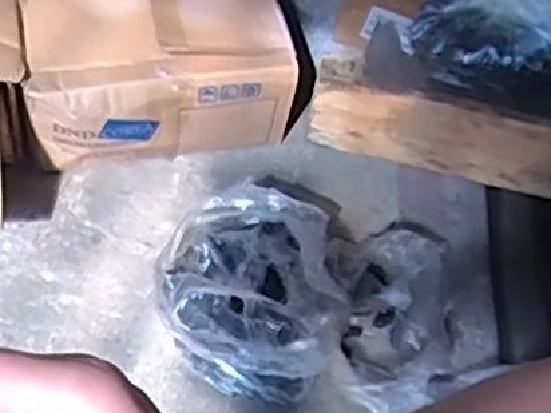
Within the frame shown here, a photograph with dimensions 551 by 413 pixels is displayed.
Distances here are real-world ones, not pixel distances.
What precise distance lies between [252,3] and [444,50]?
22.9 centimetres

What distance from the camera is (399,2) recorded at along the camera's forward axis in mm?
1006

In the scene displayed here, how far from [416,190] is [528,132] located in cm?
17.1

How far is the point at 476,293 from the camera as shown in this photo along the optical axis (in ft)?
2.841

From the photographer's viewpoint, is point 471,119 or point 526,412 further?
point 471,119

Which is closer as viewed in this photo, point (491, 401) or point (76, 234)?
point (491, 401)

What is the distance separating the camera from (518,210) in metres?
0.847

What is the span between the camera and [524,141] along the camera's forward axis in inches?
31.26

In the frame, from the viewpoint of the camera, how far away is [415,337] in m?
0.804

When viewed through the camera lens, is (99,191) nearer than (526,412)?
No

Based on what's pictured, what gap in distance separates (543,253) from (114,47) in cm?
47.5

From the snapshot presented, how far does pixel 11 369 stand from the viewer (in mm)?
232

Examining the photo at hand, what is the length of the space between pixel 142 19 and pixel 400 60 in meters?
0.263

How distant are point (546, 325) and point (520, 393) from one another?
1.615 ft

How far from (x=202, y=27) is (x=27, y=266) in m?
0.294

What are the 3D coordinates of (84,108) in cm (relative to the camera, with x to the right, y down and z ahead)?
(-18.6, -9.5, 80.4)

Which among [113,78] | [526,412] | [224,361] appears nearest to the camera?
[526,412]

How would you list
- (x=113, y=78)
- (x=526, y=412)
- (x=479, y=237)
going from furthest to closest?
(x=479, y=237)
(x=113, y=78)
(x=526, y=412)

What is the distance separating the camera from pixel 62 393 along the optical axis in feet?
0.776

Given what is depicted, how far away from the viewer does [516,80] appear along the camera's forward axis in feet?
2.493

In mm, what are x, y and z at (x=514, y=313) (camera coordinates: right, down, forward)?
(227, 102, 810)

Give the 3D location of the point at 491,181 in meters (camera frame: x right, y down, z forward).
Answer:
(0.216, -0.026, 0.845)

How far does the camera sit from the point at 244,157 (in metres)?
0.933
